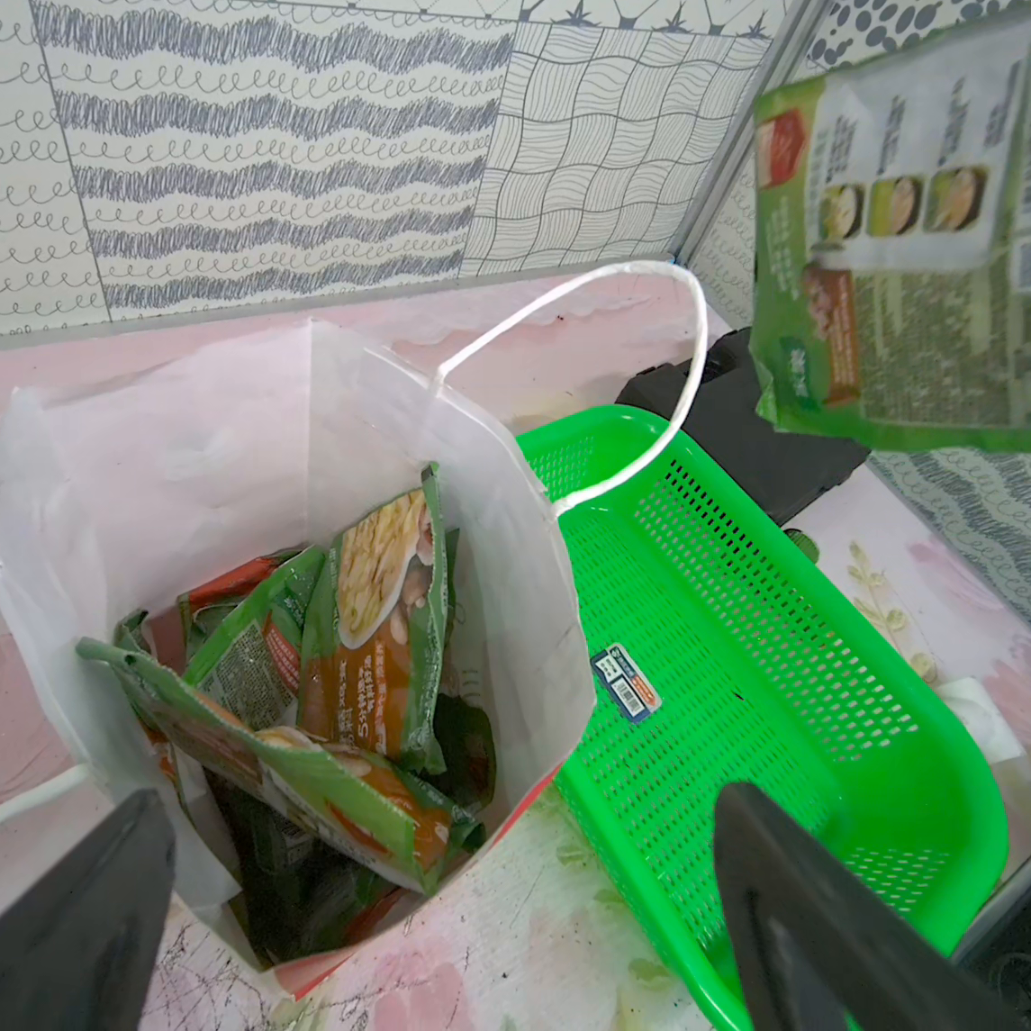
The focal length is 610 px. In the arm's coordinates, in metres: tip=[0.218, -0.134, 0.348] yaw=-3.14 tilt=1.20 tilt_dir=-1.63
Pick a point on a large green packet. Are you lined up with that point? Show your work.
Large green packet: pixel (980, 290)
Spot straight below the gripper: (346, 988)
Error right in the picture ≈ 0.157 m
Error up in the picture ≈ 0.135 m
Picture right, in the arm's axes = (cos(yaw), sin(yaw)) = (cos(-3.14), sin(-3.14)) = (-1.000, -0.002)
Picture up, in the arm's axes = (-sin(yaw), cos(yaw)) = (0.002, -1.000)
Move = error right × picture right + error up × picture up = 0.157 × (-1.000, -0.002) + 0.135 × (0.002, -1.000) = (-0.157, -0.135) m
New position = tip + move = (0.218, -0.134) + (-0.157, -0.135) = (0.061, -0.269) m
Length of the move = √((-0.157)² + (-0.135)²) = 0.207 m
Lined up (within 0.02 m)? 0.207 ≥ 0.02, so no
